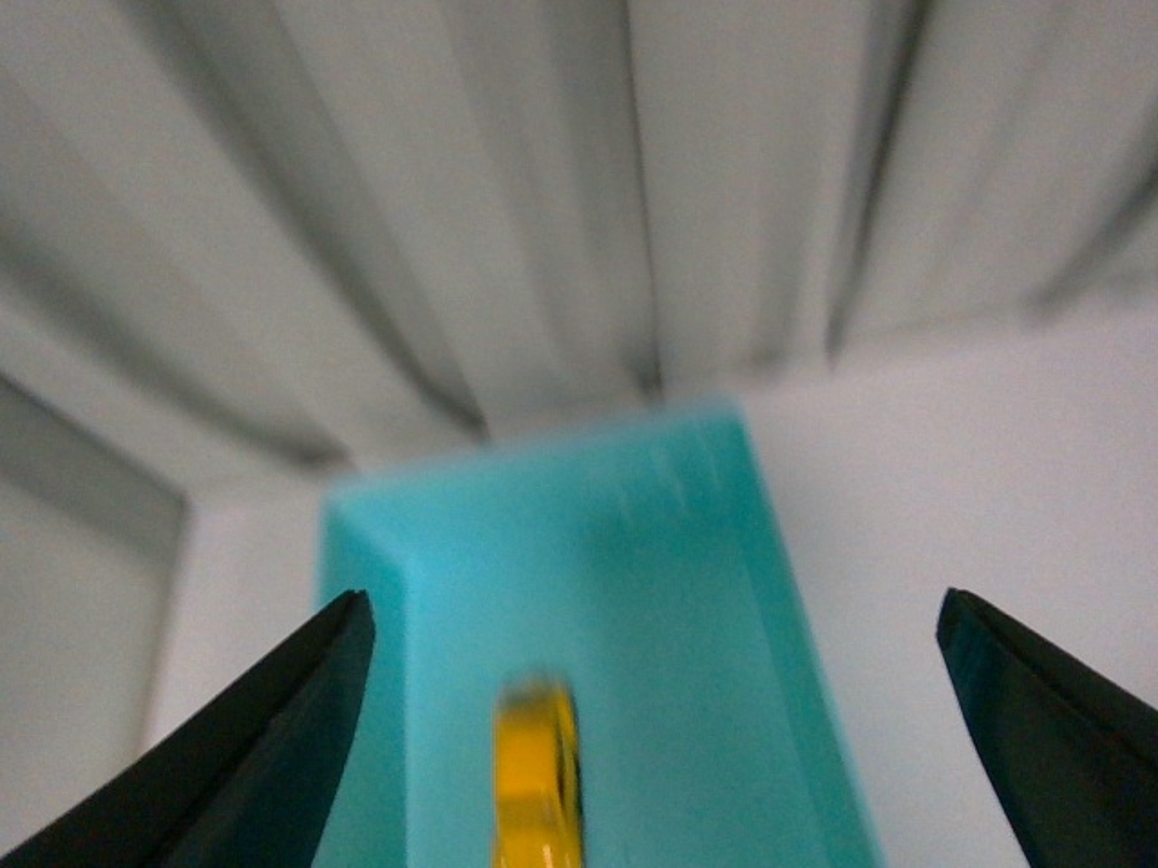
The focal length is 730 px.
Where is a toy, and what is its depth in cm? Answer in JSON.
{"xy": [536, 773], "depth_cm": 36.2}
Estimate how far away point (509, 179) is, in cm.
31.6
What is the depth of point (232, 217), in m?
0.302
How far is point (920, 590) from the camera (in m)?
0.420
